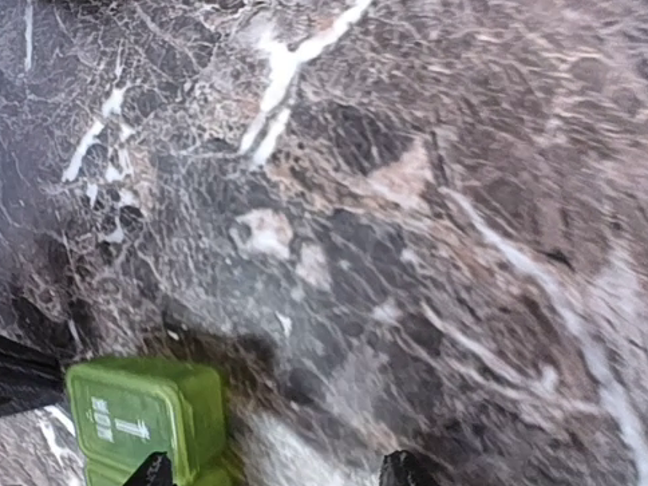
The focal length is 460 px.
<question>Checking: how far is pixel (510, 466) from my camera right now in centimeters? Number only.</question>
<answer>9.2</answer>
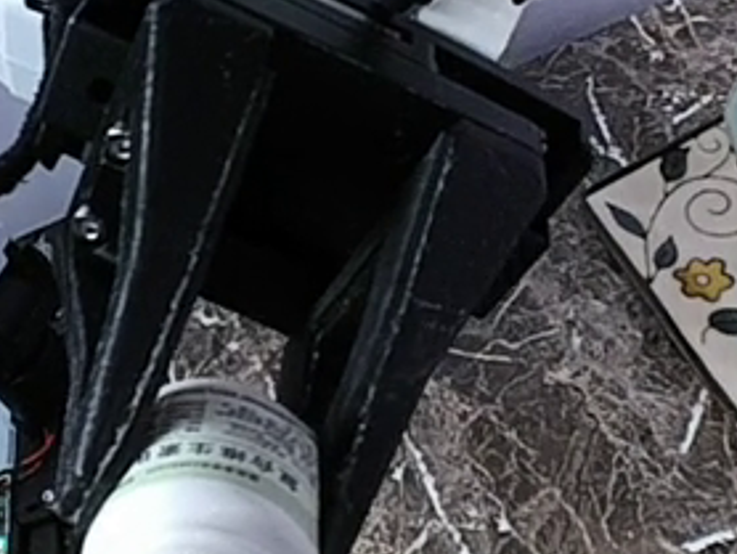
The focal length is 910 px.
<question>Checking: how far is pixel (457, 202) from my camera right now in centimeters? Number only.</question>
<answer>14.3</answer>
